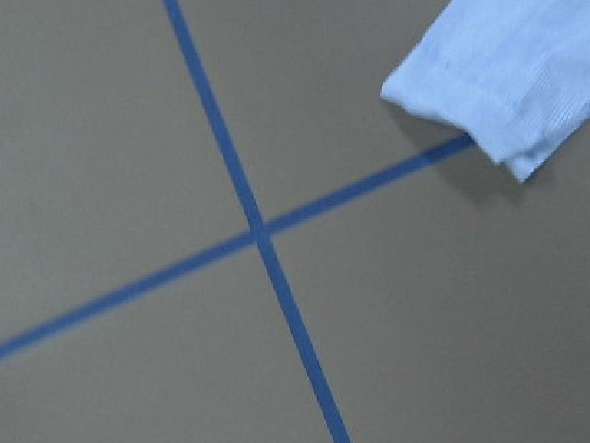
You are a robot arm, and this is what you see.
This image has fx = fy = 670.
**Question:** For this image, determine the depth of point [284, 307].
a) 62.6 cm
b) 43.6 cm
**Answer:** b

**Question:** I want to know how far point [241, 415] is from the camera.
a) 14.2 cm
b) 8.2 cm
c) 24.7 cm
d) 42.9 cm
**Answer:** d

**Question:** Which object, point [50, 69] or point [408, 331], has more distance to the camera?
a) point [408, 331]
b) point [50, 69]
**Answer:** b

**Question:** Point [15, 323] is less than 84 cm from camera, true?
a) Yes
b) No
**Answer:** a

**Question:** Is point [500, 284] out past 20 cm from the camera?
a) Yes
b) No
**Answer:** a

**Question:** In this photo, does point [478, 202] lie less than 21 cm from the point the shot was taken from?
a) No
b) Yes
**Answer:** a

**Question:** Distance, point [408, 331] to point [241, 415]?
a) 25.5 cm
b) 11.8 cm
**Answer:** b

